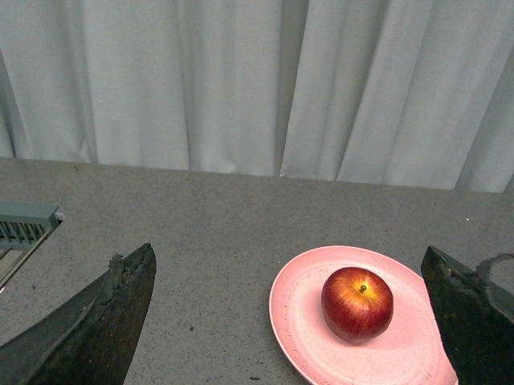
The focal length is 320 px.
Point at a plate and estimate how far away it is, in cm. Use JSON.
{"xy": [407, 356], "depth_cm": 36.8}
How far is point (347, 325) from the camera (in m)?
0.347
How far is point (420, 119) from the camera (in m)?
0.634
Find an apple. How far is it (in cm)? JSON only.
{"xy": [356, 296], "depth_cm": 35.1}
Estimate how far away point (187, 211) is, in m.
0.589
